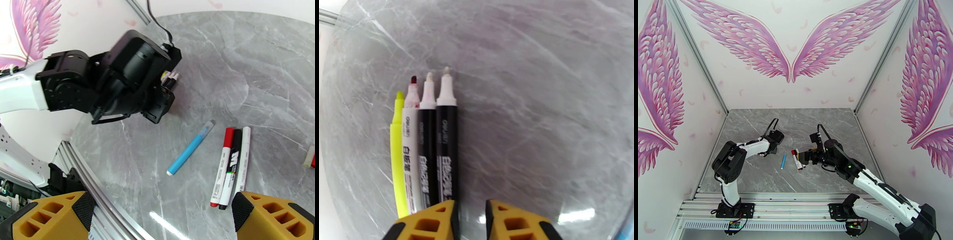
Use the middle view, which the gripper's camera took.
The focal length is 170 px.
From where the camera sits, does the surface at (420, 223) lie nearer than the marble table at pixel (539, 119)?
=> Yes
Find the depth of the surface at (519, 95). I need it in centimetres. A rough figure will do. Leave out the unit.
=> 10
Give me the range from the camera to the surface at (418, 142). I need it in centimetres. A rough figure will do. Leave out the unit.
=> 11
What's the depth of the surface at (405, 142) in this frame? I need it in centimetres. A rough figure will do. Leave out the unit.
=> 11
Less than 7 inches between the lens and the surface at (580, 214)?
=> Yes
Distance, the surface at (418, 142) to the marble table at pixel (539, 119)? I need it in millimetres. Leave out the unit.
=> 81
